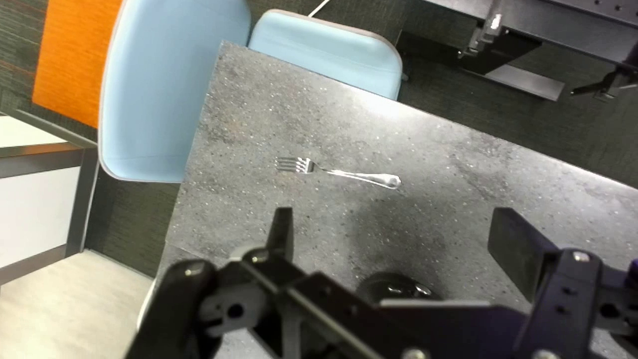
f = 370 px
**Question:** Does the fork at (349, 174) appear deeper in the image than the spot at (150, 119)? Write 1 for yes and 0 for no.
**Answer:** 0

